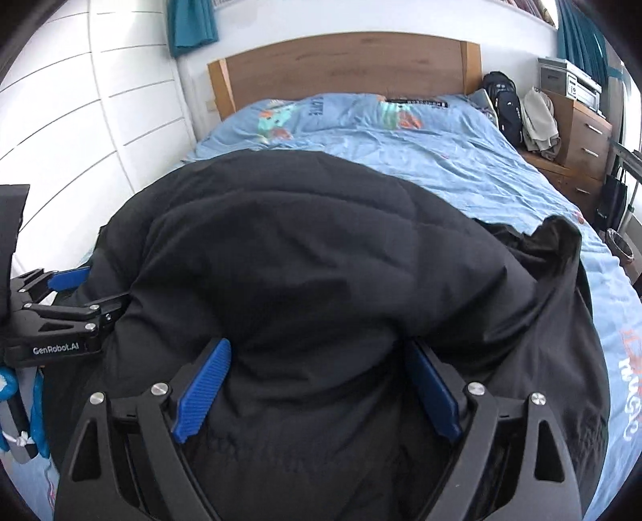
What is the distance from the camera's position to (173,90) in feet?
3.462

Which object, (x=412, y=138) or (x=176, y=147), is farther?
(x=176, y=147)

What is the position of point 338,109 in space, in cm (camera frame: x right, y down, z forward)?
(8.7, -69.8, 91.1)

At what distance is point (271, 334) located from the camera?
10.5cm

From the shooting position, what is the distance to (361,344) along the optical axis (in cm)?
10.0

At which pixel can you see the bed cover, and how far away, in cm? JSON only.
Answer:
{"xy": [461, 160], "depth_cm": 54.9}

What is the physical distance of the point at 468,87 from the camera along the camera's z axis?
881mm

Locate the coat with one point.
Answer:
(321, 248)

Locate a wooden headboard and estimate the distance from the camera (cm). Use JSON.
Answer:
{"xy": [345, 64], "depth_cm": 95.5}

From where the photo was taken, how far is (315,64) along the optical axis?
97.6 cm

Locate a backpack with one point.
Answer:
(505, 108)

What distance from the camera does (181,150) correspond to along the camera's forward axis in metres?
1.268

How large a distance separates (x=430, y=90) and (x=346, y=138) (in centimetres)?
74.5

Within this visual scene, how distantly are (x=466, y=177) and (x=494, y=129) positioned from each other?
0.619 metres

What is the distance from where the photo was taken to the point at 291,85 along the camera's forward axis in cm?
107.4

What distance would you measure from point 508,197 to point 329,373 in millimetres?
553

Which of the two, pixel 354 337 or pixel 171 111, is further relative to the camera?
pixel 171 111

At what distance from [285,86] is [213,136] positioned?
19.71 inches

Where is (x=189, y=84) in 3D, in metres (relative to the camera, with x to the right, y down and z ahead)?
(-0.848, -1.226, 1.126)

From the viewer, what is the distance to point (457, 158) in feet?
1.844

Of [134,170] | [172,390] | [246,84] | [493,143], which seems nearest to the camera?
[172,390]
